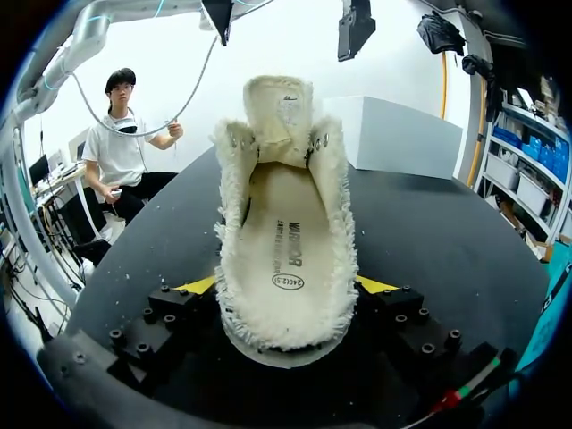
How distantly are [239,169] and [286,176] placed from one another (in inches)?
2.87

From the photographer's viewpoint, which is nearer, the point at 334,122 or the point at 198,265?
the point at 334,122

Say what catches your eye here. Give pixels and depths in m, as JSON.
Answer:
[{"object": "insole", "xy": [281, 250], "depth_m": 0.120}, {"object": "tongue", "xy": [280, 107], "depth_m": 0.151}]

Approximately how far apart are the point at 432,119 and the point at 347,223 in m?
0.38

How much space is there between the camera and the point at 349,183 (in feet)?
0.91

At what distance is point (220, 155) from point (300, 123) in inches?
3.43

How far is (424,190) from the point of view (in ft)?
0.88

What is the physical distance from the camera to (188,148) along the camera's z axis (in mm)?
1391

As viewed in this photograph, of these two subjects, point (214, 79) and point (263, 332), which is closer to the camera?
point (263, 332)

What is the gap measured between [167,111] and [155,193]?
2.484 feet

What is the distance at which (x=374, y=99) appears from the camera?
26.1 centimetres

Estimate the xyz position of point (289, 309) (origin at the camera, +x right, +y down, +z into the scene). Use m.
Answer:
(0.001, 0.044, 0.078)

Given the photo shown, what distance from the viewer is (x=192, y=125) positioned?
129.3 cm

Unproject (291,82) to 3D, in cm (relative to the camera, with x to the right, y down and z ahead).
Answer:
(0.3, -11.5, 13.8)

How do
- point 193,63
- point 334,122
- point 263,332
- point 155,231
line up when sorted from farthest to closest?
1. point 193,63
2. point 155,231
3. point 334,122
4. point 263,332

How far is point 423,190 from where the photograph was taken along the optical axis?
269 millimetres

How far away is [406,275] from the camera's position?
0.13 metres

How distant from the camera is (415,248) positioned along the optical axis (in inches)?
6.00
